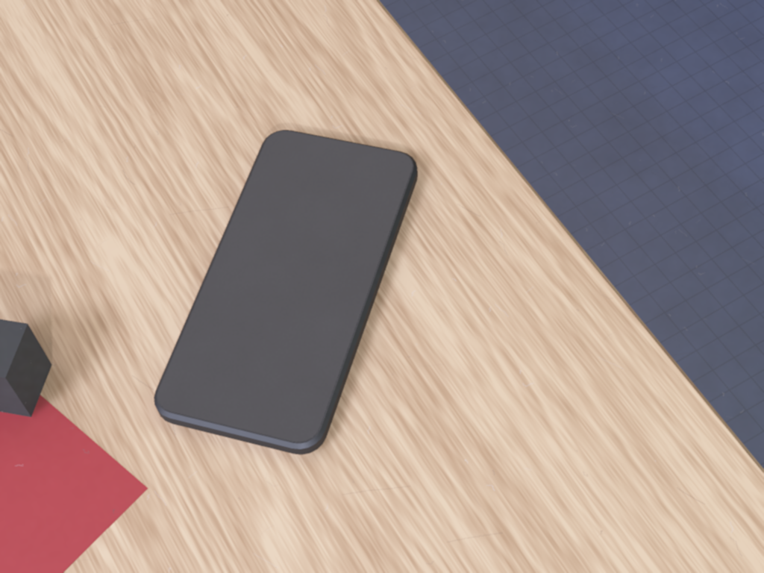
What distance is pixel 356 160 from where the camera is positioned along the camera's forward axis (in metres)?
0.575

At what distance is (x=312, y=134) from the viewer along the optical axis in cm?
58.6

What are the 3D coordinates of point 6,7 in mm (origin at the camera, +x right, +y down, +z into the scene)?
(-181, -134, 651)

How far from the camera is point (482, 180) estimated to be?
0.574 metres

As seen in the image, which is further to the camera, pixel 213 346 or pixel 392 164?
pixel 392 164

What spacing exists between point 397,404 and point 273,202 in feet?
0.346

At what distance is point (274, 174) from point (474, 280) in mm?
98

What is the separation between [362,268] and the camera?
54.6 centimetres

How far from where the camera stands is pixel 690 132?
157.2 cm

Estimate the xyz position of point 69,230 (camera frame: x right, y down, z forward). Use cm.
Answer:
(-13.3, -2.4, 57.7)

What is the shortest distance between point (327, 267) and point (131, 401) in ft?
0.308

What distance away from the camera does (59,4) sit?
2.131 ft

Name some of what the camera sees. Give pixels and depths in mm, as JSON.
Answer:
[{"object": "phone", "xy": [289, 292], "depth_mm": 542}]

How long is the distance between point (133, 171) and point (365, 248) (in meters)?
0.116

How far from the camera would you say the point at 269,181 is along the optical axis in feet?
1.878

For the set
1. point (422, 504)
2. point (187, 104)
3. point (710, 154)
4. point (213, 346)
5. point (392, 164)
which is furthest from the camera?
point (710, 154)

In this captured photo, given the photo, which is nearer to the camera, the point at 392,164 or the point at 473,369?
the point at 473,369

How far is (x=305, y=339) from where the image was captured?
0.530 metres
